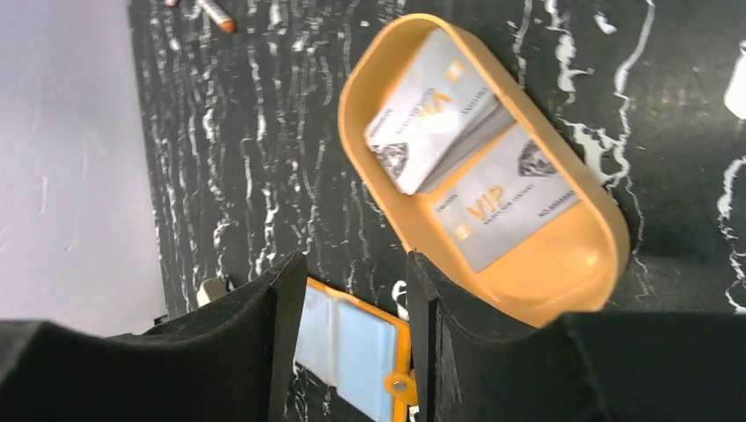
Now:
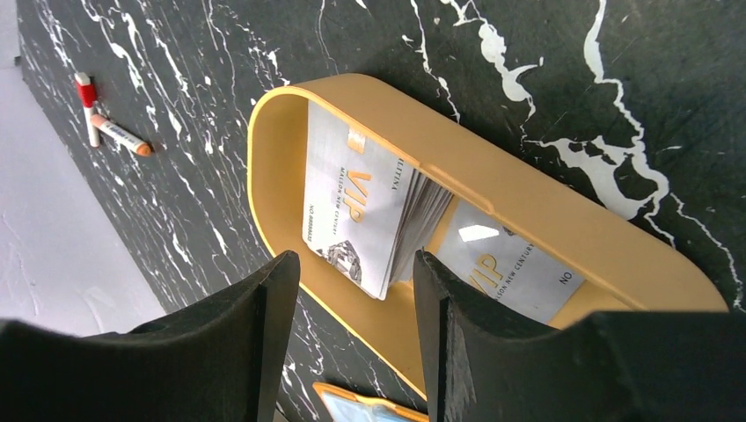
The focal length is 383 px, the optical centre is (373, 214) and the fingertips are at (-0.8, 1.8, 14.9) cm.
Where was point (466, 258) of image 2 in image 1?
[481, 186]
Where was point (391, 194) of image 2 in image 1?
[459, 116]
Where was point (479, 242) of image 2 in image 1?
[496, 175]
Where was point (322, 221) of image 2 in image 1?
[391, 124]
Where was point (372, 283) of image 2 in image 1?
[408, 180]
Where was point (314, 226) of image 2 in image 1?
[382, 126]
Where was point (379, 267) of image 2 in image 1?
[421, 168]
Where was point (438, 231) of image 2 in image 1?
[474, 157]
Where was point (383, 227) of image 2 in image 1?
[440, 138]
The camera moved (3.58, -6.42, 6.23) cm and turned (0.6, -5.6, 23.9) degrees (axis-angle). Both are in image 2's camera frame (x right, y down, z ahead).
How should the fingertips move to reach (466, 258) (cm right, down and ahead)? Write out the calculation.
Match in image 1: (481, 186)
Lens distortion: small
Without the rotation = (481, 186) rotated by (-0.6, 5.6, -23.9) degrees = (501, 139)
Shift in y = 139 - 258 = -119 px
Pixels from centre = 139 - 214 = -75 px
Depth = (focal length * move down - pixels from centre * move ahead) / shift = (383 * (-6.42) - (-75) * 6.23) / (-119) = (-2458.86 - (-467.25)) / (-119) = -1991.61 / (-119) = 16.7 cm
Right of the camera = (x - centre x) * depth / focal length = (466 - 373) * 16.7 / 383 = 4.1 cm
Down from the camera = (y - centre y) * depth / focal length = (258 - 214) * 16.7 / 383 = 1.9 cm
From the fingertips = (right, down, depth) - fingertips = (4.1, 1.9, 16.7) - (-0.8, 1.8, 14.9) = (4.9, 0.1, 1.8) cm
Is that point where the fingertips would close? maybe
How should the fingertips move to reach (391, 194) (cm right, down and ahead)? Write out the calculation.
Match in image 1: (459, 116)
Lens distortion: small
Without the rotation = (459, 116) rotated by (-0.6, 5.6, -23.9) degrees = (450, 83)
Shift in y = 83 - 194 = -111 px
Pixels from centre = 83 - 214 = -131 px
Depth = (focal length * move down - pixels from centre * move ahead) / shift = (383 * (-6.42) - (-131) * 6.23) / (-111) = (-2458.86 - (-816.13)) / (-111) = -1642.73 / (-111) = 14.8 cm
Right of the camera = (x - centre x) * depth / focal length = (391 - 373) * 14.8 / 383 = 0.7 cm
Down from the camera = (y - centre y) * depth / focal length = (194 - 214) * 14.8 / 383 = -0.8 cm
From the fingertips = (right, down, depth) - fingertips = (0.7, -0.8, 14.8) - (-0.8, 1.8, 14.9) = (1.5, -2.6, -0.1) cm
Is that point where the fingertips would close? no
